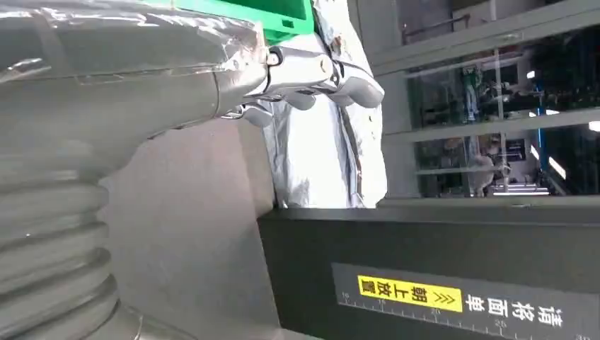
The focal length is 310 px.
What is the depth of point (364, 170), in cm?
46.7
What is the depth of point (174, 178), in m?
0.27
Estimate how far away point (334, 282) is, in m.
0.30
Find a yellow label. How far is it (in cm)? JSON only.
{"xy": [413, 293], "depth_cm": 26.0}
